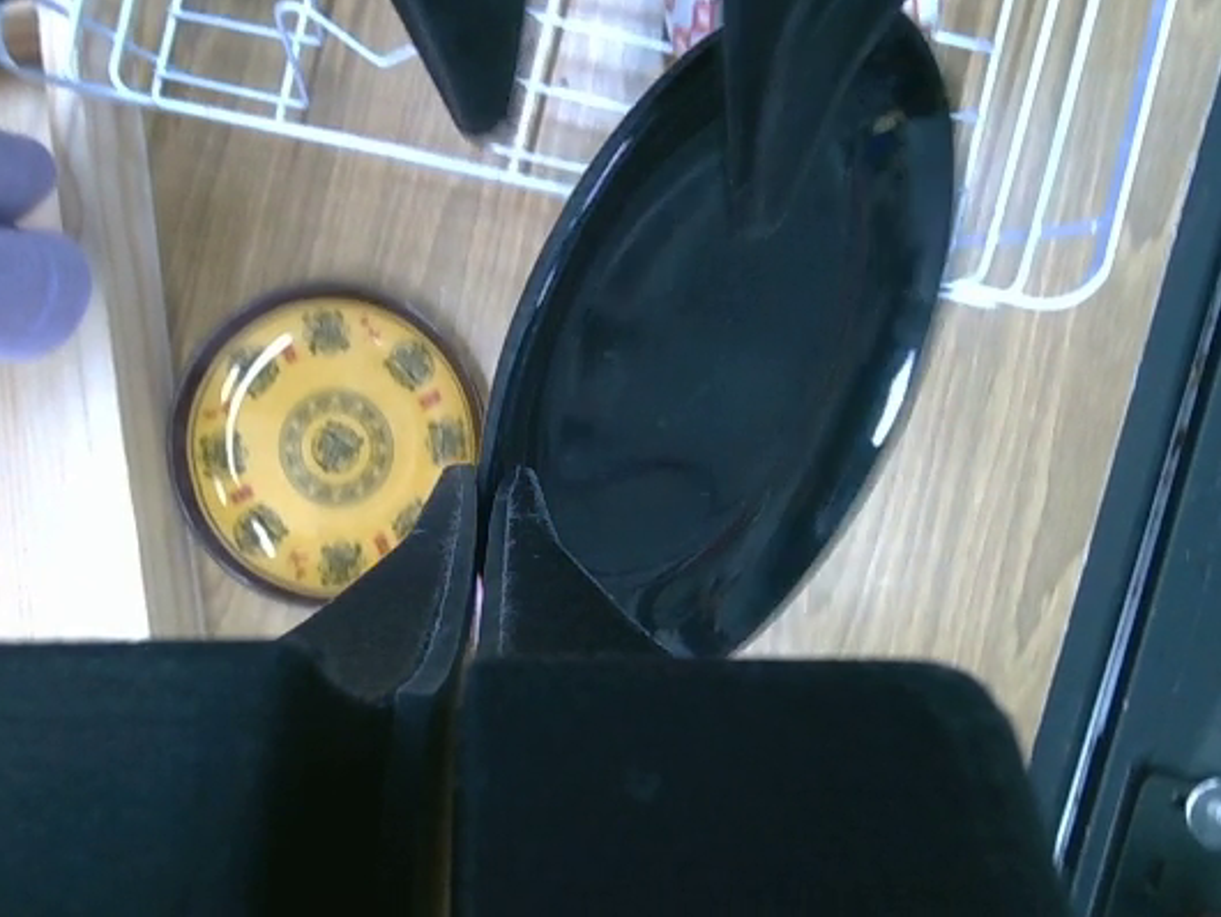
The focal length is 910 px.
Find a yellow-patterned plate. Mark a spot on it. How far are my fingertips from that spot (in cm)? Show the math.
Where the fingertips would meet: pixel (492, 489), depth ≈ 14.9 cm
Yellow-patterned plate: pixel (328, 408), depth ≈ 42.7 cm
Ahead = object depth − fingertip depth = 42.7 − 14.9 = 27.8 cm
Right of the fingertips ≈ -9.0 cm
Down from the fingertips ≈ -0.3 cm
Distance = √(ahead² + right² + down²) = √(27.8² + (-9.0)² + (-0.3)²) = 29.2 cm
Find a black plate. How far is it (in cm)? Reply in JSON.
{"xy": [706, 376], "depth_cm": 18.6}
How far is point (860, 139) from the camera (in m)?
0.185
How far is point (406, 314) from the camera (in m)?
0.416
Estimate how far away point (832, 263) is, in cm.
19.7
